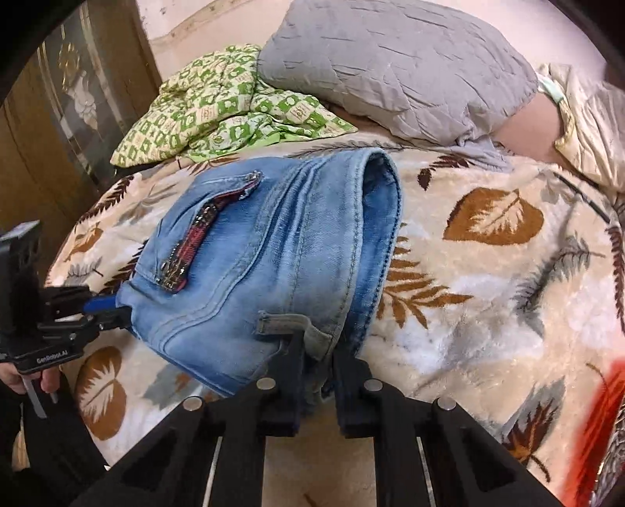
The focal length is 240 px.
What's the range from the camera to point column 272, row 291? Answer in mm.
About 131 mm from the camera.
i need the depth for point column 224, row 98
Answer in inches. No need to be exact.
Estimated at 15 in.
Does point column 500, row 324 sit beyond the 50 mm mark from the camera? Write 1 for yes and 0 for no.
1
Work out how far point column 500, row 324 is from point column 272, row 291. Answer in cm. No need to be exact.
About 15 cm apart.
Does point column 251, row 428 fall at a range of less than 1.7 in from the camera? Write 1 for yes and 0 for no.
0
